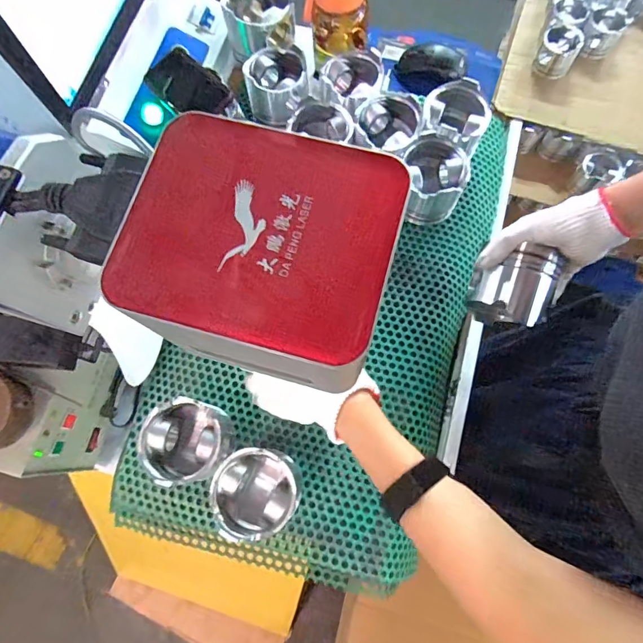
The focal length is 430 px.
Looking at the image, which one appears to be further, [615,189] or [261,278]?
[615,189]

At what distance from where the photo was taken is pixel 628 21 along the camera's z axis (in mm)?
1117

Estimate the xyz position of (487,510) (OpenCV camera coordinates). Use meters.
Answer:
(0.134, 0.153, 0.347)

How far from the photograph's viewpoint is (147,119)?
2.204 ft

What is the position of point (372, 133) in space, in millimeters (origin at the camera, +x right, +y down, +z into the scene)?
(76, -278, 640)

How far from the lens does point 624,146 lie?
1.07 metres

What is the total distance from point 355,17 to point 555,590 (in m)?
0.76

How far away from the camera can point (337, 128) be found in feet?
2.01

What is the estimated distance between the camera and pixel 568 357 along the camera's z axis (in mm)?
443

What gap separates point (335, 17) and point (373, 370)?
0.52 meters

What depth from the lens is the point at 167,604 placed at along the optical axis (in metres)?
1.20

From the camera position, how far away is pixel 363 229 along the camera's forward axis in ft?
0.63

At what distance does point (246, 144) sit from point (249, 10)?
0.69m

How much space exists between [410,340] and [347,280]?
41.0cm

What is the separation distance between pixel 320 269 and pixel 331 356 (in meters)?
0.04

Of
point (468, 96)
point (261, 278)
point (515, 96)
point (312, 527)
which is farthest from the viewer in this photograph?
point (515, 96)

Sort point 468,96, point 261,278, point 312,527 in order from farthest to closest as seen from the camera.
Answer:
point 468,96 → point 312,527 → point 261,278

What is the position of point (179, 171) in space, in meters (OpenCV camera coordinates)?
(-0.065, -0.069, 0.197)

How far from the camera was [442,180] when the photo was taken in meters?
0.62

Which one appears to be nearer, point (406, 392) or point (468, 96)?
point (406, 392)

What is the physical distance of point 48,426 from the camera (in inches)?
18.12

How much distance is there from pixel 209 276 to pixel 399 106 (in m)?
0.55
